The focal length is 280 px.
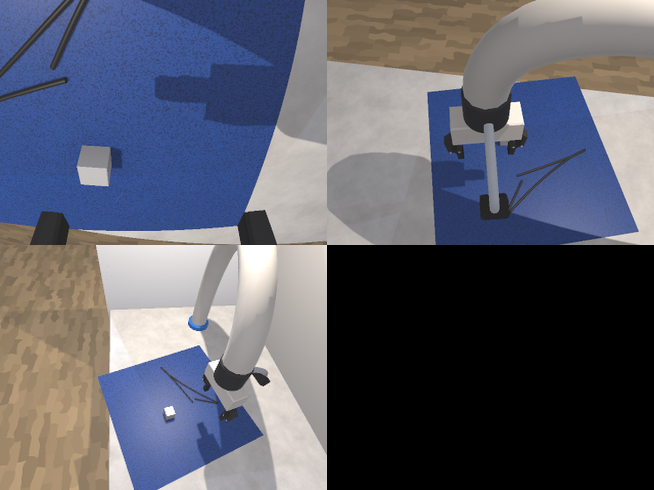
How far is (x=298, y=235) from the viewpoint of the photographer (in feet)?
1.468

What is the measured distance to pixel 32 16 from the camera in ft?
0.581

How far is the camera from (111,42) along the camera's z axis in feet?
0.644

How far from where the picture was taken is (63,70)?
210 mm

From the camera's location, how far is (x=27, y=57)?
0.200 meters

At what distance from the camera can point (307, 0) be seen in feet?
0.573

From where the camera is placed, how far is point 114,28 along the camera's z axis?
18.9 centimetres

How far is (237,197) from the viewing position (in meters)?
0.338
